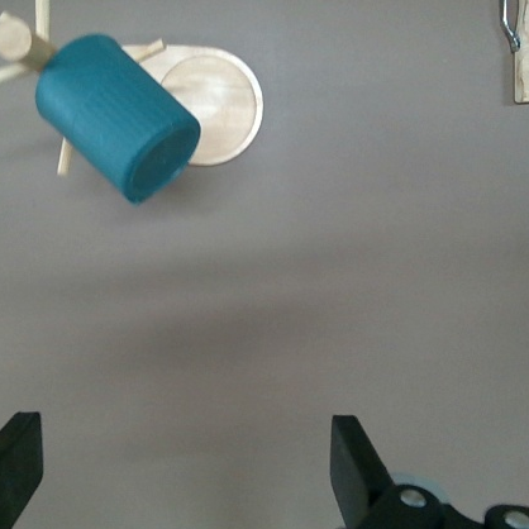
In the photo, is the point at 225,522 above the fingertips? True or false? False.
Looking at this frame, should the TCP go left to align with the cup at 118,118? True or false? True.
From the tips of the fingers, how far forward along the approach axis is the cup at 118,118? 16.9 centimetres in the pointing direction.
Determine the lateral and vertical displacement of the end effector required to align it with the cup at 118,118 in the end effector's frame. You'd move 5.7 centimetres to the left and 12.7 centimetres up.
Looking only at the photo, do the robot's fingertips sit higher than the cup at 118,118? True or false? False.
